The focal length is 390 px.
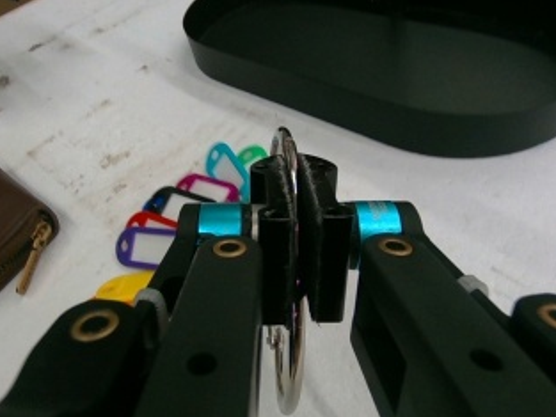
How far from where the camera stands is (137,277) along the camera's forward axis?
0.191 meters

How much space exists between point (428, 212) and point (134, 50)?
11.98 inches

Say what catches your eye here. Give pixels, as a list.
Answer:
- ring [290, 369]

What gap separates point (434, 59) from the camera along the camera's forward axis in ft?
0.887

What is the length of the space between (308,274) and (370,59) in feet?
0.768

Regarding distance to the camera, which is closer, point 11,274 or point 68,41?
point 11,274

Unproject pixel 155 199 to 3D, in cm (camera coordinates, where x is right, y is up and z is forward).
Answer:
(-6.9, 0.5, 21.5)

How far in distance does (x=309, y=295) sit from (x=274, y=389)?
7.5cm

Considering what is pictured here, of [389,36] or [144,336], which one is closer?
[144,336]

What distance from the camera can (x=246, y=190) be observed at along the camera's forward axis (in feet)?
0.712

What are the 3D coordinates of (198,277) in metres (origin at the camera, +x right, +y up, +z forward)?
(-0.014, -0.012, 0.066)

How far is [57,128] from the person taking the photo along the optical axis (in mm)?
292

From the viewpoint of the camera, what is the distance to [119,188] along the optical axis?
23.7 centimetres

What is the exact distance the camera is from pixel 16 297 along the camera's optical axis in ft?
0.646

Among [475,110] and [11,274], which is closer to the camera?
[11,274]

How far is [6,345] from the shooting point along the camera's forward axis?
180 millimetres

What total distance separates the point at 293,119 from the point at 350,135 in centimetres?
4.0

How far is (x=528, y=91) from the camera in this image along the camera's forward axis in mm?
235
